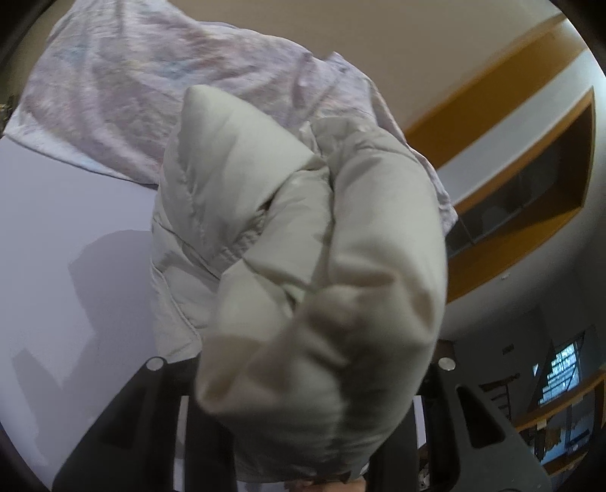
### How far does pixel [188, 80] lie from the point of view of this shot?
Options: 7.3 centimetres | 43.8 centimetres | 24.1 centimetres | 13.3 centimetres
24.1 centimetres

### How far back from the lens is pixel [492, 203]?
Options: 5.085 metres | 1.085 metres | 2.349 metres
1.085 metres

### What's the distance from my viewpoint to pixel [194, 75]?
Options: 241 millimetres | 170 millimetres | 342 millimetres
241 millimetres

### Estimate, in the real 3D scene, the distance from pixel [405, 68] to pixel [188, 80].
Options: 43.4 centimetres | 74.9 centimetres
43.4 centimetres

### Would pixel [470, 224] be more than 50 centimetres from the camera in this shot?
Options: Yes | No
Yes

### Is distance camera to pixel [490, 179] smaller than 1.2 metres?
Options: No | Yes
Yes

